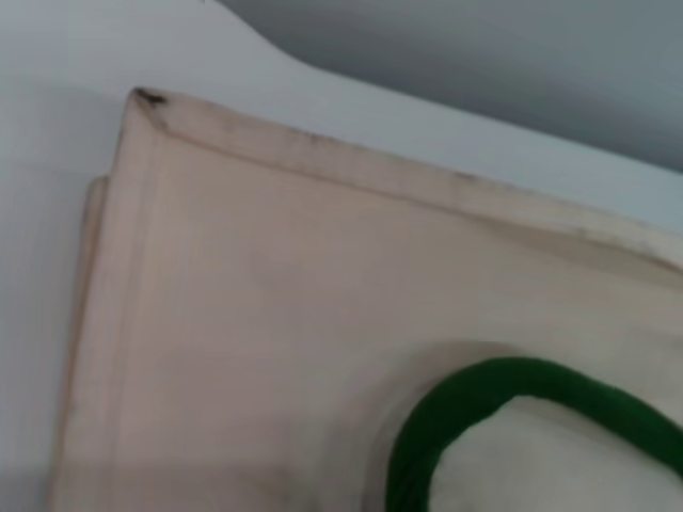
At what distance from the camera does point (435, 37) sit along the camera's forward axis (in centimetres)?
44.0

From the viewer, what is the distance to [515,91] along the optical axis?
0.489 meters

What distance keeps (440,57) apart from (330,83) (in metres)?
0.084

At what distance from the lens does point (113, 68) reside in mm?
368

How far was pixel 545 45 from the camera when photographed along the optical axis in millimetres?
445

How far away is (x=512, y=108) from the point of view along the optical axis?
509 millimetres

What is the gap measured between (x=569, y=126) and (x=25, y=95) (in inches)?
15.59

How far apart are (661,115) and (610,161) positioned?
5.0 cm

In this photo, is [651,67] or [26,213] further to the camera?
[651,67]

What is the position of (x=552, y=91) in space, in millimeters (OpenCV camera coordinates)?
(162, -125, 487)

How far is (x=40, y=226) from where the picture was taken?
321 mm

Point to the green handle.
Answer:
[480, 395]

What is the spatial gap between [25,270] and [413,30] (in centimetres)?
28.2

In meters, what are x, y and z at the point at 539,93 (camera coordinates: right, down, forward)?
(0.153, -0.124, 0.490)

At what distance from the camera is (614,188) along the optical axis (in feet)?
1.678

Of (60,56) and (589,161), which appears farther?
(589,161)

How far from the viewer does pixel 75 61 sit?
358 mm
